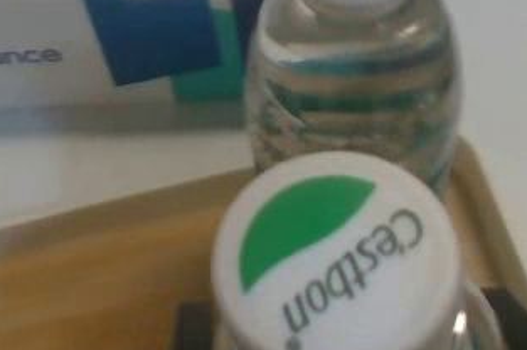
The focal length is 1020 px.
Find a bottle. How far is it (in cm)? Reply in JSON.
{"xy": [352, 69], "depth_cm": 25.0}
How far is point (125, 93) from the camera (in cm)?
43.2
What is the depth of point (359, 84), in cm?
25.3
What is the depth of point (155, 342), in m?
0.382
